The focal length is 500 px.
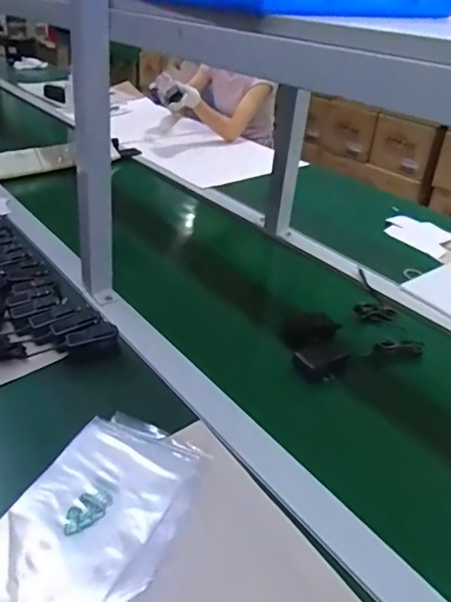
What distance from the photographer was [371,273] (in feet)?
3.215

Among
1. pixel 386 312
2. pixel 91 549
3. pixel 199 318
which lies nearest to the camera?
pixel 91 549

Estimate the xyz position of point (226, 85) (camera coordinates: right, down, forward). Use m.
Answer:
(0.004, -0.730, 1.638)

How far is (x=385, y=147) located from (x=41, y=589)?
95.77 inches

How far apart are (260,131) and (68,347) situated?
133.3 cm

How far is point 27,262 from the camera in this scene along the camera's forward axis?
0.830 meters

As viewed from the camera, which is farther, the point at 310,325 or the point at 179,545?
the point at 310,325

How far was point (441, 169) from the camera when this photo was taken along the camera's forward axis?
2326 millimetres

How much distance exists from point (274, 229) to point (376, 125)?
5.320 feet

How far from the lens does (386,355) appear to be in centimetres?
81.1

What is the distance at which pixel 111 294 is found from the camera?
0.840 metres

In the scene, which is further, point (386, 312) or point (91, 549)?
point (386, 312)

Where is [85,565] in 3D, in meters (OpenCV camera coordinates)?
(-0.132, 0.243, 0.498)

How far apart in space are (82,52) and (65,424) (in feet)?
1.680

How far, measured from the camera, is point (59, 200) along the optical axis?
4.347 feet

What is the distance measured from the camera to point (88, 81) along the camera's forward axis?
2.208 ft

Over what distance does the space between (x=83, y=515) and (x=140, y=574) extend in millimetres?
83

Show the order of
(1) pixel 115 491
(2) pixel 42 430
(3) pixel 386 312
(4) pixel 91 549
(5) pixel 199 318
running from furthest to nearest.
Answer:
(5) pixel 199 318
(3) pixel 386 312
(2) pixel 42 430
(1) pixel 115 491
(4) pixel 91 549

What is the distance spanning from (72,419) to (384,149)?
88.30 inches

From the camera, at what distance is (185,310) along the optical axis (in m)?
1.127

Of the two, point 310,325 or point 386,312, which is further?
point 386,312

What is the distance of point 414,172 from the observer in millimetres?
2452

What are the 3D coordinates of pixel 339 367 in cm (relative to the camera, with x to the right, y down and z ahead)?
(16.3, 9.3, 76.1)
